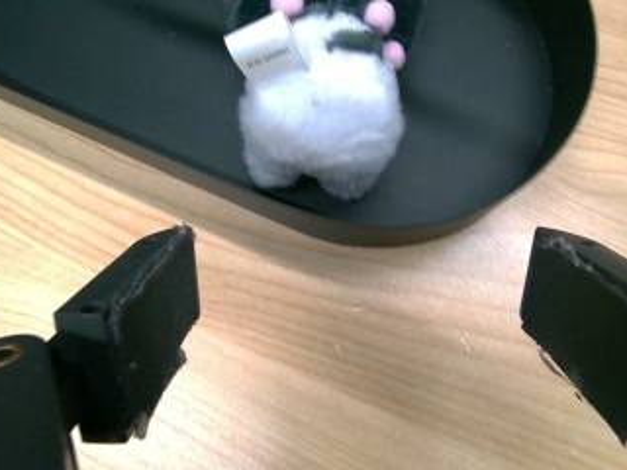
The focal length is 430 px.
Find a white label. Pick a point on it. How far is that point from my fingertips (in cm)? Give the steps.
Where the fingertips would meet: at (358, 259), depth ≈ 11.2 cm
White label: at (263, 47), depth ≈ 11.4 cm
Forward = object depth - fingertip depth = 11.4 - 11.2 = 0.2 cm
Right of the fingertips ≈ -2.5 cm
Down from the fingertips ≈ -5.6 cm
Total distance = sqrt(forward^2 + right^2 + down^2) = sqrt(0.2^2 + (-2.5)^2 + (-5.6)^2) = 6.1 cm
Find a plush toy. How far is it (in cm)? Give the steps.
Location: (320, 116)
Opposite edges: (241, 99), (398, 99)
Size in the image = 398 - 241 = 157 px
Physical size ≈ 4.6 cm
Distance = focal length * physical size / size in the image = 430 * 4.6 / 157 = 12.6 cm
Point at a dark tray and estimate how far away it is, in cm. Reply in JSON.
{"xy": [116, 65], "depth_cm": 18.4}
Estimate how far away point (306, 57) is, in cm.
12.1
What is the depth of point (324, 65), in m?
0.120
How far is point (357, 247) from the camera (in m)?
0.163
